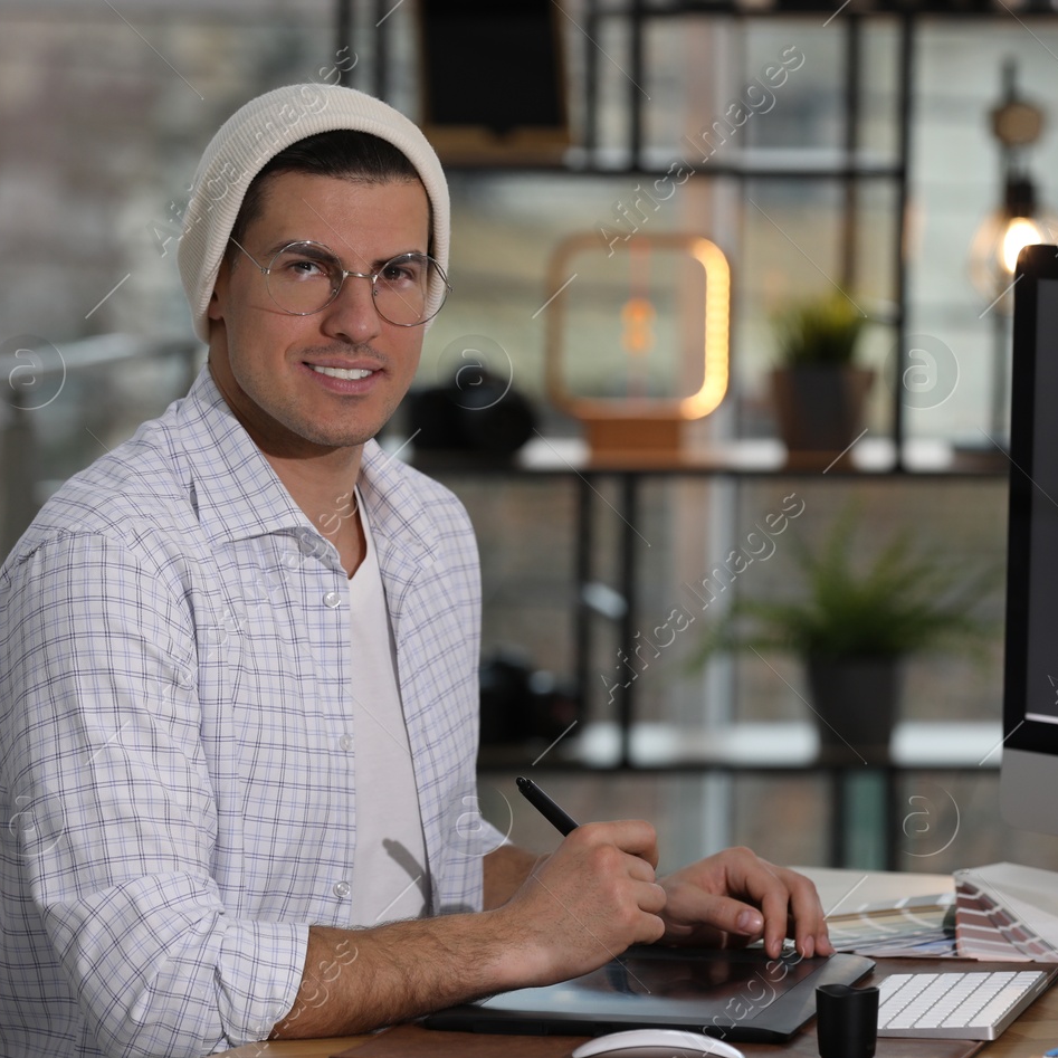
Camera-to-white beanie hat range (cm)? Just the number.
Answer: 236
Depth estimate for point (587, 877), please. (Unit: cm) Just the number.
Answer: 213
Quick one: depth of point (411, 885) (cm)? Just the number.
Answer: 247
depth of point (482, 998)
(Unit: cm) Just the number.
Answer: 209
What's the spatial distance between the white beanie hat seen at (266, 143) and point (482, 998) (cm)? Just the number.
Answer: 74
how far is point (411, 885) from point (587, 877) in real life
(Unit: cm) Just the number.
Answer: 38
